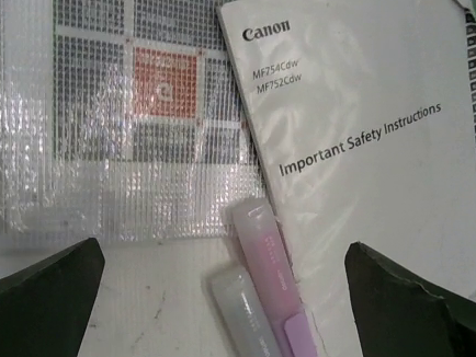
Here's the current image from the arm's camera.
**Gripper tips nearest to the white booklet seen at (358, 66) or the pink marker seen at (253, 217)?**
The pink marker.

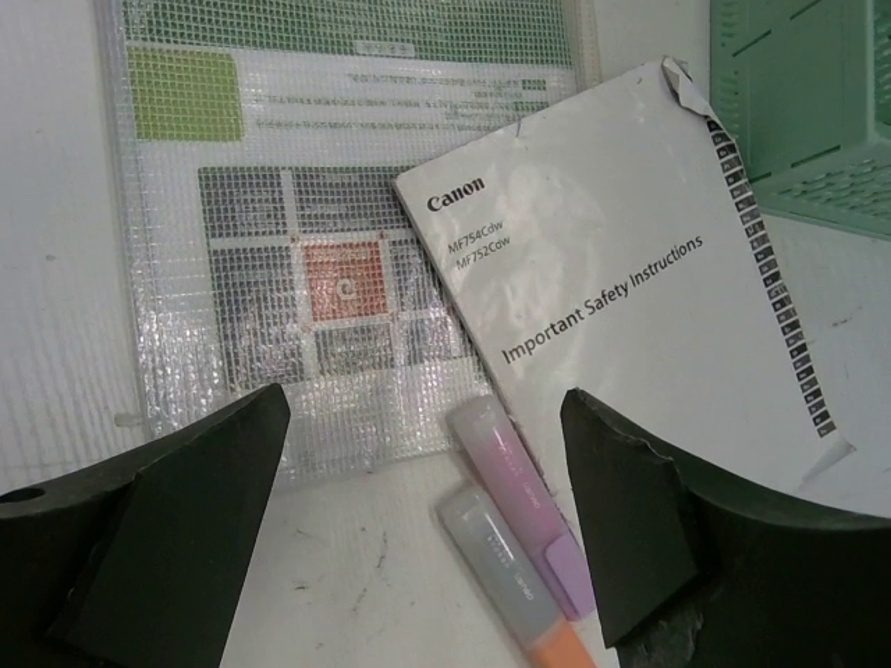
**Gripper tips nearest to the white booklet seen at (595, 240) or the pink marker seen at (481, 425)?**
The pink marker.

